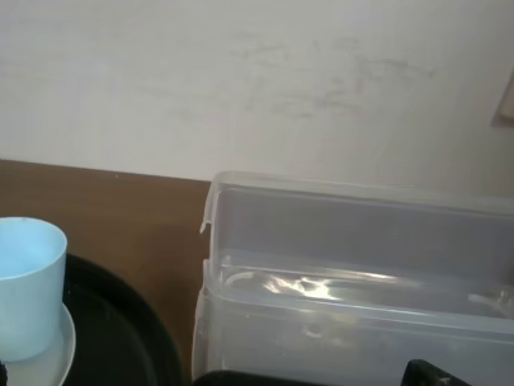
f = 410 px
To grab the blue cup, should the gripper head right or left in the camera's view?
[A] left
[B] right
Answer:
A
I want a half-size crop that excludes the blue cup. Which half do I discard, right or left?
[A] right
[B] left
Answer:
B
